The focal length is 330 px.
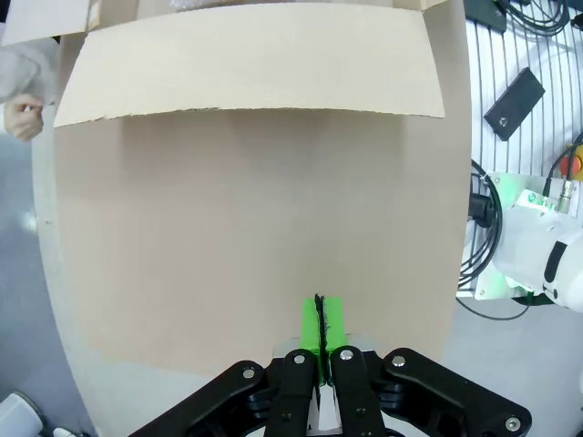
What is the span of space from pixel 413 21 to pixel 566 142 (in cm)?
50.6

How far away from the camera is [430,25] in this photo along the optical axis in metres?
0.340

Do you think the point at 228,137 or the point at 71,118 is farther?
the point at 228,137

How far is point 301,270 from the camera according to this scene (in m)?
0.417

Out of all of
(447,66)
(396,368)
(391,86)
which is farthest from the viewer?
(447,66)

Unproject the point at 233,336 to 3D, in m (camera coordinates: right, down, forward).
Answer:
(-0.080, 0.161, 0.446)

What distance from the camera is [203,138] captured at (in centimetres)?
39.2

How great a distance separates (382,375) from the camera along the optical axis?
9.8cm

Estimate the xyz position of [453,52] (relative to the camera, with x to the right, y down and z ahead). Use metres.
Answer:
(0.207, -0.217, 0.345)

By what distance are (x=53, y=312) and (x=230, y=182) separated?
1.817 meters

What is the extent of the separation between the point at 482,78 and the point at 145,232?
1.991ft

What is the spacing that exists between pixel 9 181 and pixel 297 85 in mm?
1990

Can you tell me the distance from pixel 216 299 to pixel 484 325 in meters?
0.777

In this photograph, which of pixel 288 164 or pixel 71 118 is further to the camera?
pixel 288 164

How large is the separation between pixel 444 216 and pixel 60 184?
1.807ft

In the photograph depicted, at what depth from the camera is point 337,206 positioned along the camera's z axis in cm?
39.7

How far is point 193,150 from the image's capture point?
396 millimetres

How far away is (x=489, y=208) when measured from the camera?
488 mm

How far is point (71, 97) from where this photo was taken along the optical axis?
0.239m

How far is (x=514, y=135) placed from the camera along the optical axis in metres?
0.492

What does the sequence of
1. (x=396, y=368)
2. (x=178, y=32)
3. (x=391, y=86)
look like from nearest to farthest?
(x=396, y=368), (x=391, y=86), (x=178, y=32)

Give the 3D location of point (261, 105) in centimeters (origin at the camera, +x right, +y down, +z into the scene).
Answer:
(-2.0, -8.1, 21.8)

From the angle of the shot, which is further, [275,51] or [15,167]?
[15,167]
